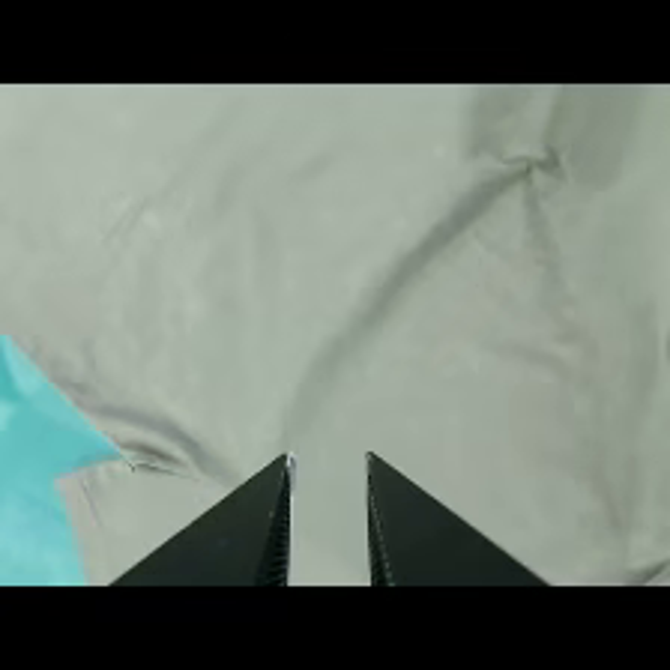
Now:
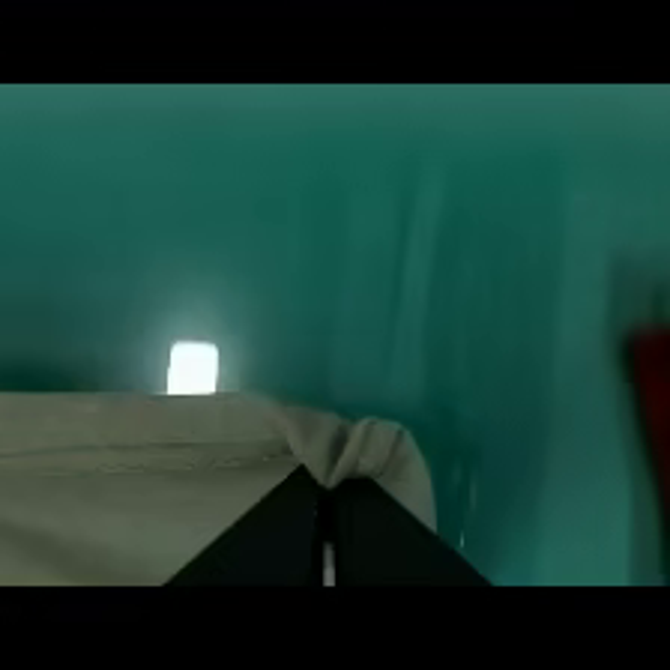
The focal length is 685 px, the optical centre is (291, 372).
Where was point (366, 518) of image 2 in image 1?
on the gripper
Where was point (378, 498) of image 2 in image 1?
on the gripper
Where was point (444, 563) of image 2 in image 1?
on the gripper
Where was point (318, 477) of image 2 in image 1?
on the gripper
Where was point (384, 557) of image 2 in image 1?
on the gripper
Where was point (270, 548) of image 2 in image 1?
on the gripper
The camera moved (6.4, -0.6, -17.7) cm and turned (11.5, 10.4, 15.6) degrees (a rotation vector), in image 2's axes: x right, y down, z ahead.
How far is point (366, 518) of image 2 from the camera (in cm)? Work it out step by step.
In image 1: it moves with the camera, so can't triangulate
Estimated depth: about 12.9 cm
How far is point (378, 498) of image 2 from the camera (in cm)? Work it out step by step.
In image 1: it moves with the camera, so can't triangulate
Estimated depth: about 13.9 cm
